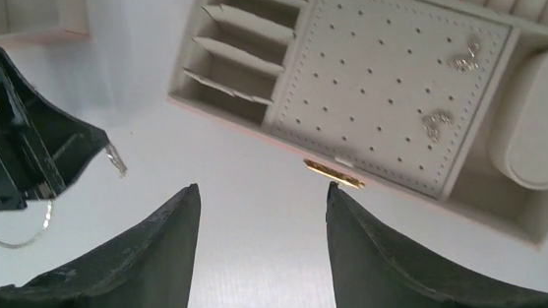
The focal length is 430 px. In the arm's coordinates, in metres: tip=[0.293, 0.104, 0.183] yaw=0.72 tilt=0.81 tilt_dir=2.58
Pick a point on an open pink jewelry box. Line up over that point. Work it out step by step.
Open pink jewelry box: pixel (358, 57)
Spot straight below the gripper: (311, 154)
Error right in the image ≈ 0.023 m
Error up in the image ≈ 0.054 m
Image right, in the arm's axes = (cos(yaw), sin(yaw)) = (cos(0.72), sin(0.72)) = (0.752, 0.659)
Image up, in the arm's axes = (-sin(yaw), cos(yaw)) = (-0.659, 0.752)
Move = error right × image right + error up × image up = 0.023 × (0.752, 0.659) + 0.054 × (-0.659, 0.752) = (-0.018, 0.056) m
New position = tip + move = (0.293, 0.104) + (-0.018, 0.056) = (0.275, 0.160) m
Distance to move = √((-0.018)² + 0.056²) = 0.059 m
Lined up to begin with (within 0.02 m)? 0.059 ≥ 0.02, so no
